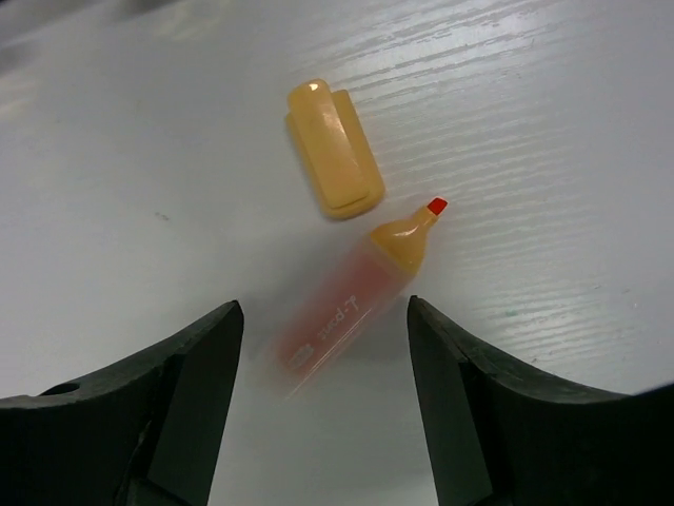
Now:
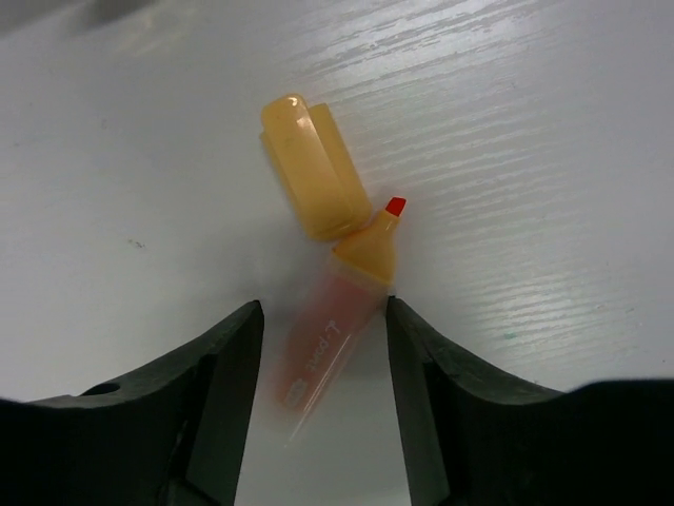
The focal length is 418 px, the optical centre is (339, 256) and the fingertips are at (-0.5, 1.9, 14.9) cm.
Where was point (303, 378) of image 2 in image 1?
[312, 345]
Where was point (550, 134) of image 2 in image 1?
[552, 122]
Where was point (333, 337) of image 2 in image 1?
[350, 312]
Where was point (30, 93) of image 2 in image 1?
[71, 74]
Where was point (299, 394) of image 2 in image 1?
[305, 358]
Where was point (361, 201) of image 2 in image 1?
[375, 179]
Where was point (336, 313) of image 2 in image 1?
[357, 290]
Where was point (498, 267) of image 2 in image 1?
[507, 264]
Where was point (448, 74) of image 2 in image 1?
[458, 64]
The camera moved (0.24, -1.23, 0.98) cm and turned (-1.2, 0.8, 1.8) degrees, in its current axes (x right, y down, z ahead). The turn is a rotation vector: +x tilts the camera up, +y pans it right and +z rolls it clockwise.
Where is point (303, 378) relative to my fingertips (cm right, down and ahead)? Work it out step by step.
In image 1: (312, 345)
Lens distortion: small
Without the rotation = (312, 345) rotated by (1.2, -0.8, -1.8) degrees = (309, 337)
Parallax in y = 337 - 378 = -41 px
Pixels from centre = 337 - 256 = 81 px
Depth = (focal length × move down - pixels from centre × move ahead) / parallax = (418 × (-1.23) - 81 × 0.98) / (-41) = (-514.14 - 79.38) / (-41) = -593.52 / (-41) = 14.5 cm
Right of the camera = (x - centre x) × depth / focal length = (303 - 339) × 14.5 / 418 = -1.2 cm
Down from the camera = (y - centre y) × depth / focal length = (378 - 256) × 14.5 / 418 = 4.2 cm
From the fingertips = (right, down, depth) - fingertips = (-1.2, 4.2, 14.5) - (-0.5, 1.9, 14.9) = (-0.7, 2.3, -0.4) cm
Would the fingertips close on that exact spot? maybe
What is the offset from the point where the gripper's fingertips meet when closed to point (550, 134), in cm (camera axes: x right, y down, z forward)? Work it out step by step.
In image 1: (552, 122)
Lens distortion: small
Without the rotation = (552, 122) rotated by (1.2, -0.8, -1.8) degrees = (542, 107)
Parallax in y = 107 - 134 = -27 px
Pixels from centre = 107 - 256 = -149 px
Depth = (focal length × move down - pixels from centre × move ahead) / parallax = (418 × (-1.23) - (-149) × 0.98) / (-27) = (-514.14 - (-146.02)) / (-27) = -368.12 / (-27) = 13.6 cm
Right of the camera = (x - centre x) × depth / focal length = (550 - 339) × 13.6 / 418 = 6.9 cm
Down from the camera = (y - centre y) × depth / focal length = (134 - 256) × 13.6 / 418 = -4.0 cm
From the fingertips = (right, down, depth) - fingertips = (6.9, -4.0, 13.6) - (-0.5, 1.9, 14.9) = (7.4, -5.9, -1.3) cm
Would the fingertips close on that exact spot? no
